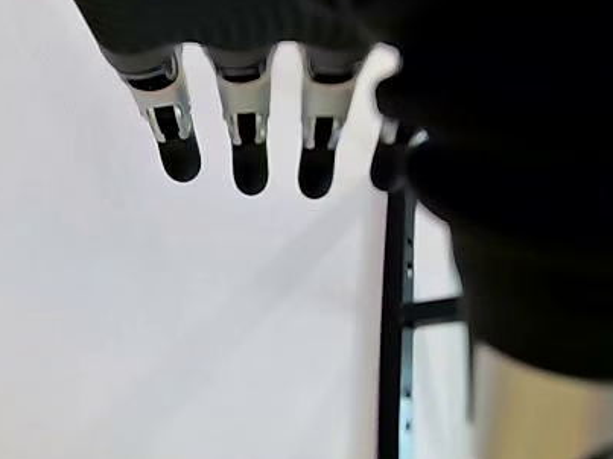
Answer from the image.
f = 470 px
Input: Distance of the spot at column 140, row 14 from camera < 200 millimeters? (yes/no)
Output: yes
Input: Tell me: the spot at column 149, row 111 or the spot at column 429, row 199, which is nearer the camera?
Output: the spot at column 429, row 199
Input: Camera-to-spot at column 120, row 34 range? Report lengths in mm.
Output: 89 millimeters
Input: Is the spot at column 511, row 272 located more distant from the camera compared to the spot at column 308, row 189? (yes/no)
Output: no
Input: What distance separates the spot at column 308, row 189 from the spot at column 429, row 199? Report lengths in mm.
Output: 134 millimeters
Input: How long would a straight line from the spot at column 140, row 14 to the spot at column 206, row 0 be? Report lengths in mm.
Output: 13 millimeters
Input: Distance of the spot at column 206, row 0 from the lens? Report lengths in mm.
Output: 77 millimeters
Input: What distance separates the spot at column 149, row 111 from the spot at column 511, row 272? Report lengths in mm.
Output: 126 millimeters
